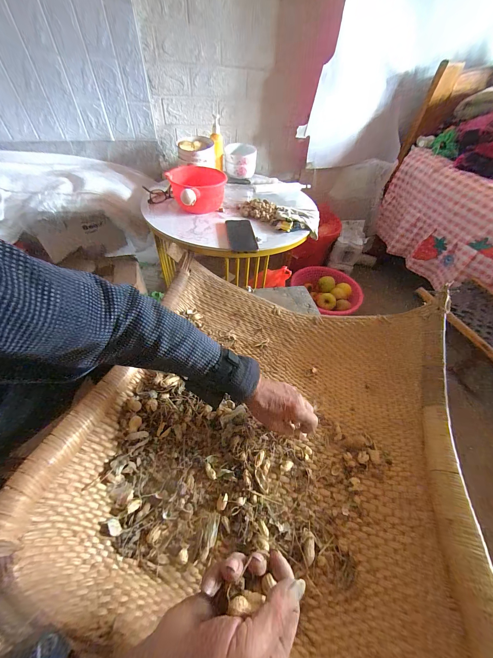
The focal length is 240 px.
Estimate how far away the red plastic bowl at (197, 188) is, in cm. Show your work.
Opposite edges: (166, 178), (227, 178)
True span ~ 19.0 cm
Span in pixels = 227 - 166 = 61 px
Distance from the camera = focal length * true span / span in pixels = 240 * 19.0 / 61 = 74.8 cm
